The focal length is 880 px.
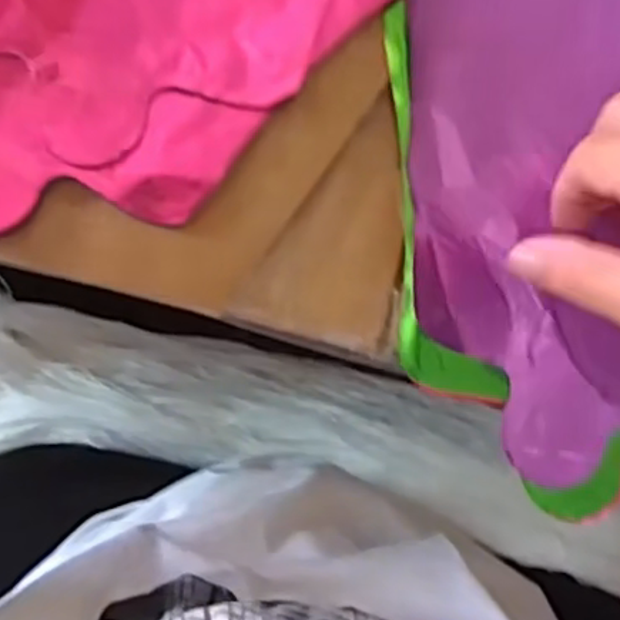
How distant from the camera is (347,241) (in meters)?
0.365

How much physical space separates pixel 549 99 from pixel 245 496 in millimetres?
246

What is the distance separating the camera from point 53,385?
1.675 feet

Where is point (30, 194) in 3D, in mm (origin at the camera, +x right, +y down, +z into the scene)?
(-109, -45, 338)

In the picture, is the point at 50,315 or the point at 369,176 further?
the point at 50,315

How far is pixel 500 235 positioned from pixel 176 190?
13.4 cm

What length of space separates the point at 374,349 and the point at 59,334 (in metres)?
0.237

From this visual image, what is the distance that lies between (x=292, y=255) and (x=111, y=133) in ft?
0.286

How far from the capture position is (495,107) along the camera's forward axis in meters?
0.371

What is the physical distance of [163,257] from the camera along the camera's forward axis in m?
0.345

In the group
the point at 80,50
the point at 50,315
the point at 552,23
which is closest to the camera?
the point at 80,50

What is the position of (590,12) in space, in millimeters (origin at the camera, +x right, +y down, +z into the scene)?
(119, -127, 378)

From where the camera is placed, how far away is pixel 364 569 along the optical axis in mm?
425

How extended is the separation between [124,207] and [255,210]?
5.3 centimetres

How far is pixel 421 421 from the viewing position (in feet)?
1.889

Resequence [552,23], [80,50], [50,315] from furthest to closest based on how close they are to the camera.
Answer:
1. [50,315]
2. [552,23]
3. [80,50]

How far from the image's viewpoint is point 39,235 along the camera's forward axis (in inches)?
13.55

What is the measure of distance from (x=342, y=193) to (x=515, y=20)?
0.341ft

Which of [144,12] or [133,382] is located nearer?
[144,12]

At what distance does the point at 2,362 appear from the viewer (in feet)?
1.626

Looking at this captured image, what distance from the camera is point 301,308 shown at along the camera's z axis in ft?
1.182

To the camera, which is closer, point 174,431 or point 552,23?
point 552,23

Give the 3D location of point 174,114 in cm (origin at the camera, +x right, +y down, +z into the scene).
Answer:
(-5.4, -7.7, 34.5)
